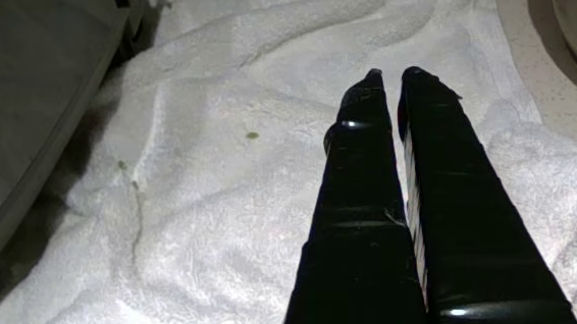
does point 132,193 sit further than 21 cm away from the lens yes
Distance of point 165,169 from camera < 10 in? no
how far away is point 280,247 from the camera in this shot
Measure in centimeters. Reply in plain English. The depth of point 280,247 is 36.7 cm.
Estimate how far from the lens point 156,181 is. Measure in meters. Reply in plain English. Along the camera's viewing axis, point 156,181 is 0.402 m out.
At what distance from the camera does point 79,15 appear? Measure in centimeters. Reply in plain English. From the lens, point 79,15 is about 37.4 cm away.
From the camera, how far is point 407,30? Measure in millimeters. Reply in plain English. The camera sees point 407,30 at a depth of 491 mm.
